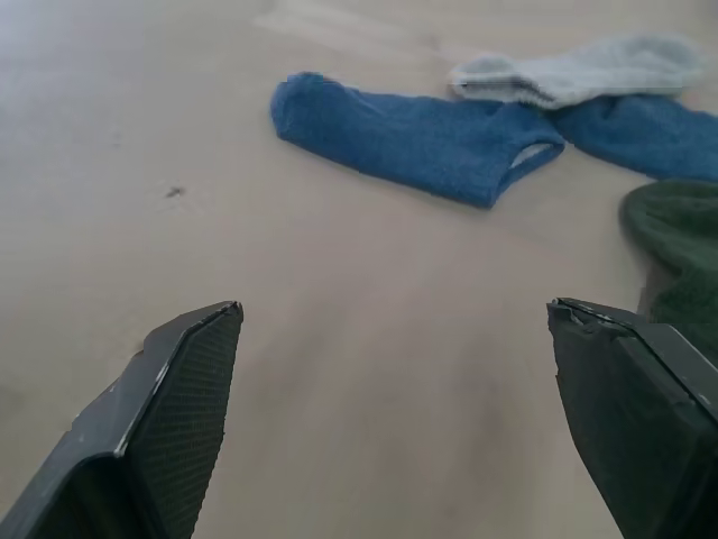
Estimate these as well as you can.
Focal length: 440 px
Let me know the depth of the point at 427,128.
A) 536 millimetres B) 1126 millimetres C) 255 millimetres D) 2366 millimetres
C
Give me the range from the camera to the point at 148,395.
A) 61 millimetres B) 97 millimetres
A
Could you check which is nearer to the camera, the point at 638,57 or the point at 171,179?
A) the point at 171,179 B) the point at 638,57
A
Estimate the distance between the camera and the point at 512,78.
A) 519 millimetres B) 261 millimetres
B
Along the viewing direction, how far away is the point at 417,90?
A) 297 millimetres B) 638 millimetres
A
